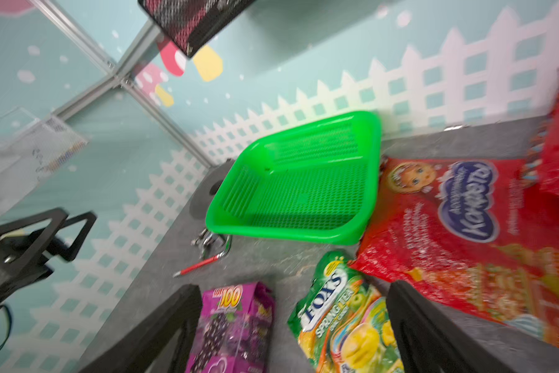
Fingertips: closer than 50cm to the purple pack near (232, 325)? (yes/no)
yes
